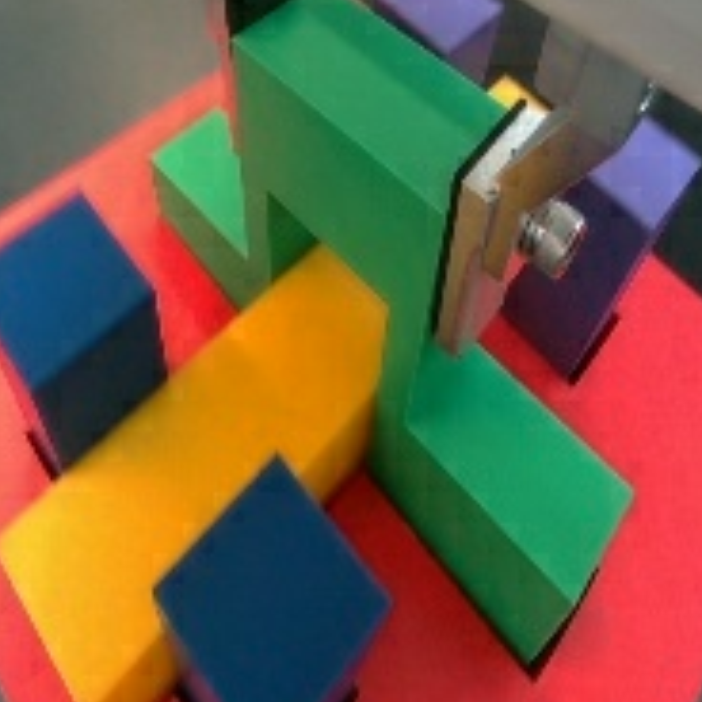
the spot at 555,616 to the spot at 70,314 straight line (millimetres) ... 118
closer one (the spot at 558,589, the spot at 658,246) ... spot at 558,589
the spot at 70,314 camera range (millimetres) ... 122
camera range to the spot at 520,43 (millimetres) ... 303
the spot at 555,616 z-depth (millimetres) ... 138
